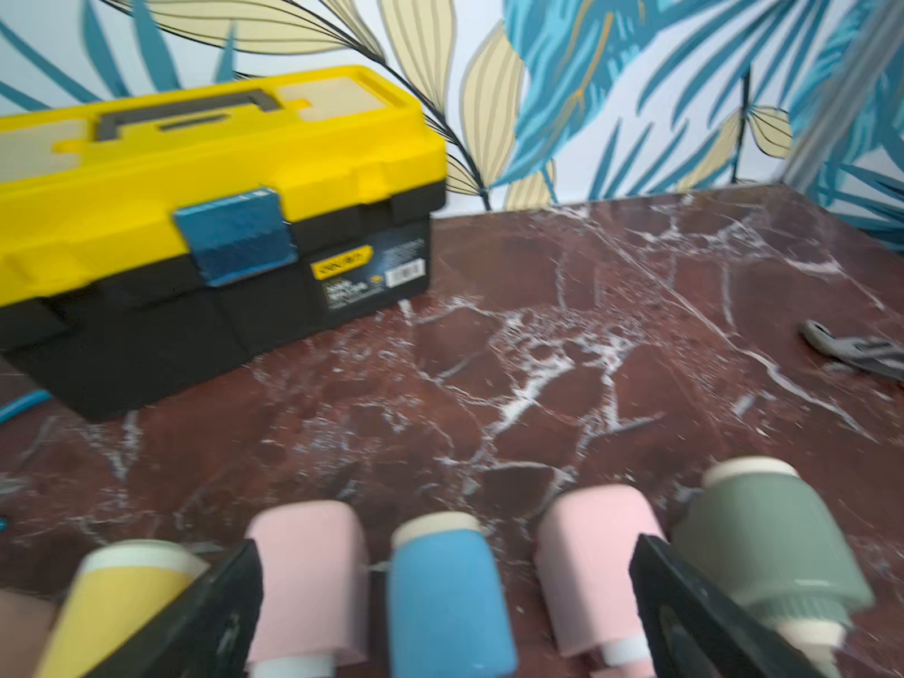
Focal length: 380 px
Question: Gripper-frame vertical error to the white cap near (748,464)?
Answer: Down by 79 millimetres.

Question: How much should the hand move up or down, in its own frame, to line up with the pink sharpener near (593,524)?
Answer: Down by 86 millimetres.

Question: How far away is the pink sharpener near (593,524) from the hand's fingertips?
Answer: 137 millimetres.

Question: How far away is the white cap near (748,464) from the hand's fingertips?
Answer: 224 millimetres.

